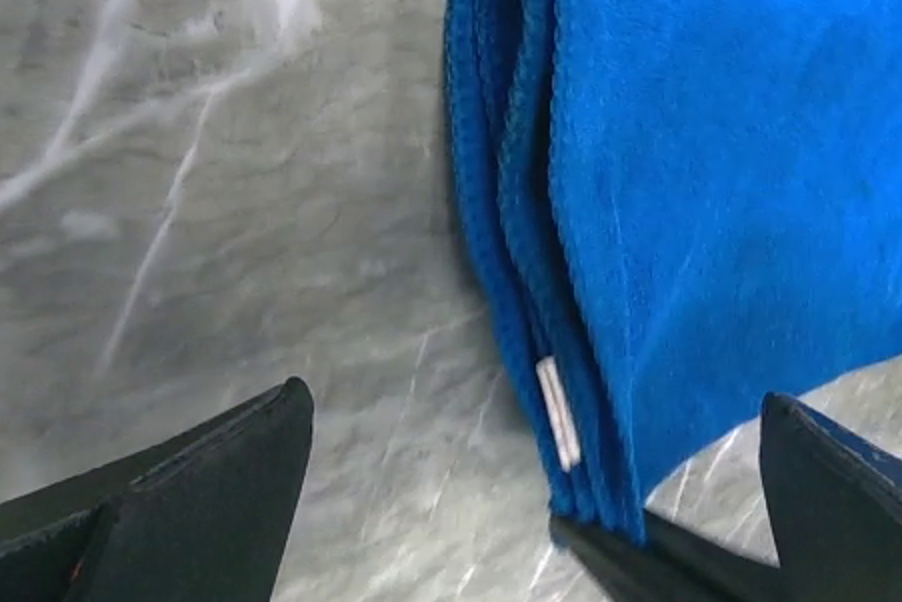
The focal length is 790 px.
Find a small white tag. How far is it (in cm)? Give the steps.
Position in the image: (551, 383)
Opposite edges: (545, 359), (573, 465)
Size in the image = √((573 − 545)² + (465 − 359)²) = 110 px
True size ≈ 2.5 cm
Depth = focal length × true size / size in the image = 790 × 2.5 / 110 = 18.0 cm
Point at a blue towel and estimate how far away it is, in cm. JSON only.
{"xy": [715, 127], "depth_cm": 22.8}
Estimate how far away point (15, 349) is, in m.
0.139
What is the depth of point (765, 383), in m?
0.305
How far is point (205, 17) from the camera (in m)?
0.138
